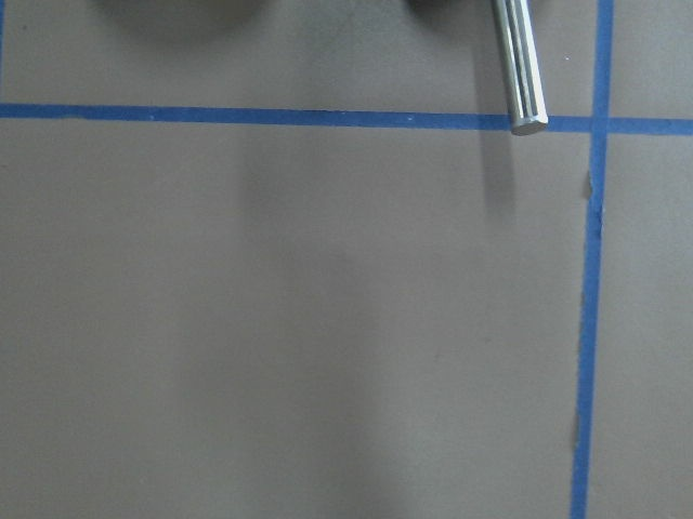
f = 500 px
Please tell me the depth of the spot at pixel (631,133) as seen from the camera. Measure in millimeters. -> Close to 315 millimeters.
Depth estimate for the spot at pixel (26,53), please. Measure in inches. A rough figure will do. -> Its depth is about 13 inches.
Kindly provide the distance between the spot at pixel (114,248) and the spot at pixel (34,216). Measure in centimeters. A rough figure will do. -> Looks like 6 centimeters.
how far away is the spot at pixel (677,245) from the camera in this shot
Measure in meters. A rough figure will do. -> 0.31 meters or so.
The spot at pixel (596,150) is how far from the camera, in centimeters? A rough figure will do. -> It's roughly 32 centimeters from the lens.
